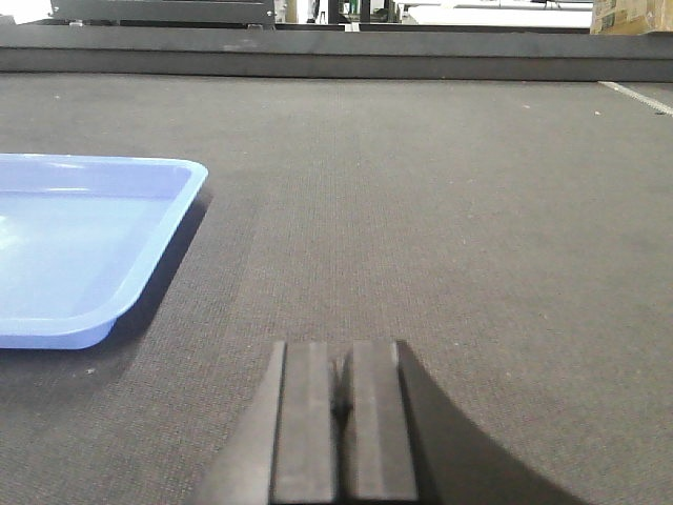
In this photo, of the spot at (x=225, y=91) and the spot at (x=425, y=397), the one closer to the camera is the spot at (x=425, y=397).
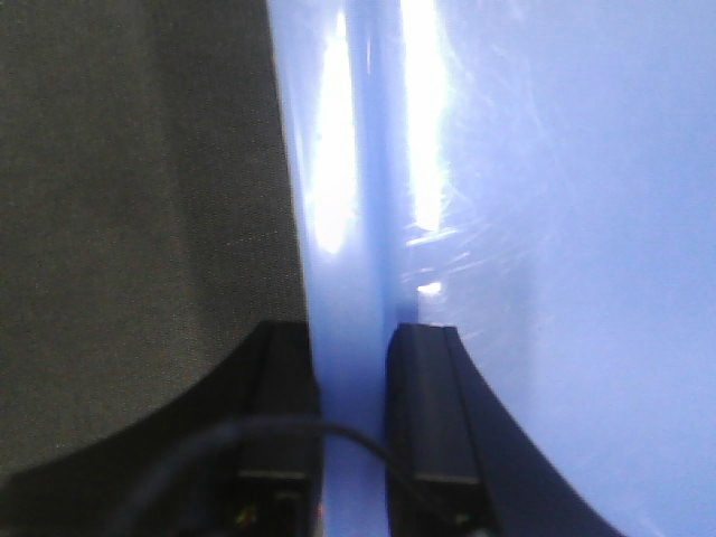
In this photo, of the spot at (x=242, y=349) and the spot at (x=612, y=220), the one closer to the camera is the spot at (x=242, y=349).
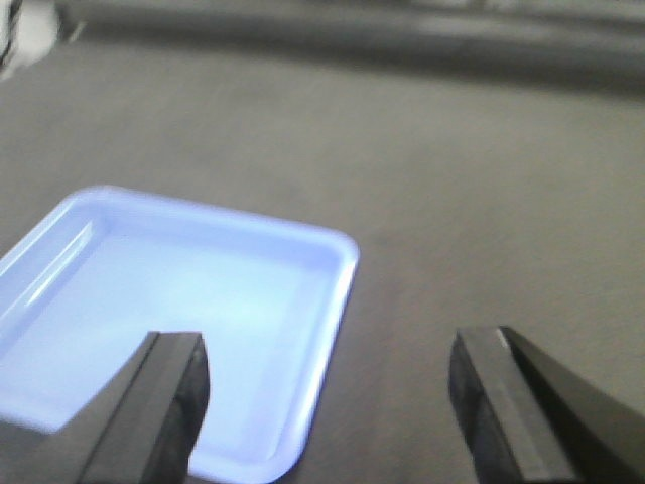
In this photo, of the spot at (x=419, y=145) and the spot at (x=304, y=272), the one closer to the camera is the spot at (x=304, y=272).
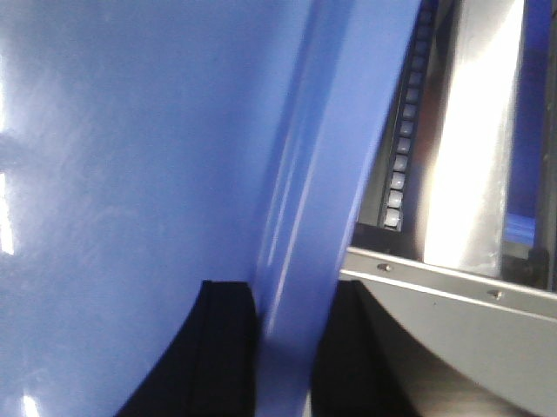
In this photo, of the spot at (x=507, y=162) and the spot at (x=197, y=162), the one closer to the camera is the spot at (x=197, y=162).
